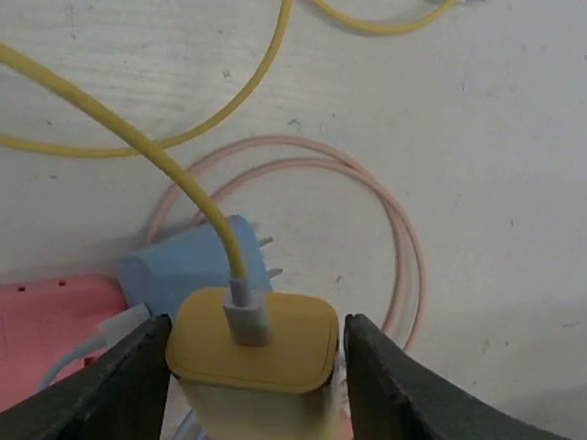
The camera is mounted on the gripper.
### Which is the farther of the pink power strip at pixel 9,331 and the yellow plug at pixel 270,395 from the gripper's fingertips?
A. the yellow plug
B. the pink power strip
B

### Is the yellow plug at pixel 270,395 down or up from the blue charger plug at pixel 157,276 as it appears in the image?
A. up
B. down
B

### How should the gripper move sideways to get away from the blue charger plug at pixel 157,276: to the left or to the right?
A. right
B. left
A

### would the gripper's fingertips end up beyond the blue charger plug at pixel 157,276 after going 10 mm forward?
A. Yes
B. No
B

